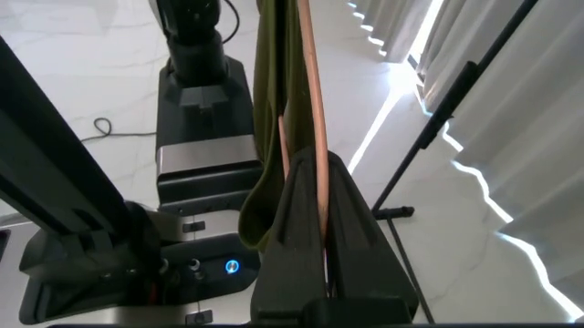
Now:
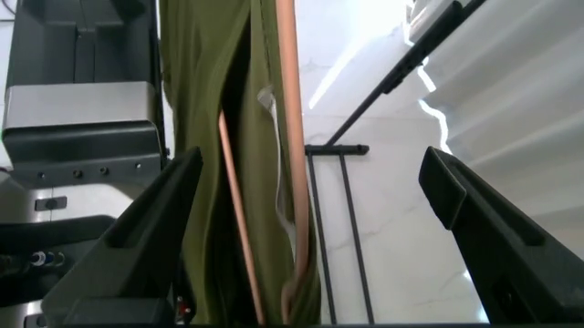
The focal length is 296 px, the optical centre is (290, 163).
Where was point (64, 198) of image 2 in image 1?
[202, 222]
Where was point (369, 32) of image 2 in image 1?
[389, 110]
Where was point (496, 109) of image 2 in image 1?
[531, 155]
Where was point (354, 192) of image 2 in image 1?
[409, 254]
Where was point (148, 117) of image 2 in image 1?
[257, 158]
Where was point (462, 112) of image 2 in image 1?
[495, 166]
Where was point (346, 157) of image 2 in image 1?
[393, 220]
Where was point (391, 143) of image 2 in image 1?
[434, 203]
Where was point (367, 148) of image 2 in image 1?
[412, 209]
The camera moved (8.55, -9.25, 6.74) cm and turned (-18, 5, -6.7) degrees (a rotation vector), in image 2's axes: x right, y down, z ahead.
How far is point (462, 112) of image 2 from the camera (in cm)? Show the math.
In image 1: (495, 166)
Lens distortion: small
Without the rotation = (495, 166) rotated by (18, -5, 6.7) degrees = (469, 95)
Shift in y = 95 - 112 = -17 px
Pixels from centre = 95 - 163 = -68 px
Depth = (focal length * move down - pixels from centre * move ahead) / shift = (296 * (-9.25) - (-68) * 6.74) / (-17) = (-2738 - (-458.32)) / (-17) = -2279.68 / (-17) = 134.1 cm
